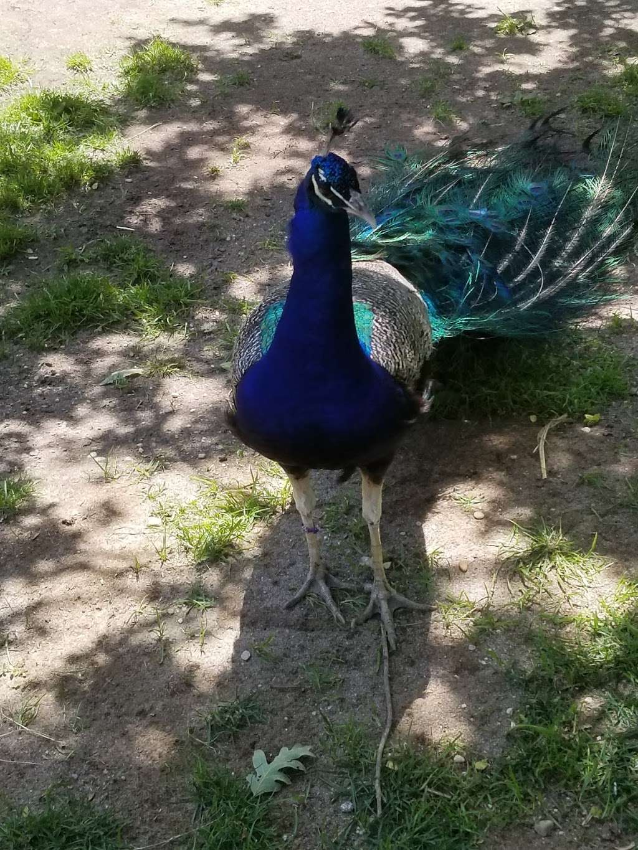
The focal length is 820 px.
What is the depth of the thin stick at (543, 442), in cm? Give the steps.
Edges: (564, 413), (541, 478)
Physical size ≈ 27.4 cm
Size in pixels = sqrt((564 - 541)^2 + (478 - 413)^2) = 69 px
Depth = focal length * physical size / size in pixels = 820 * 27.4 / 69 = 325.6 cm
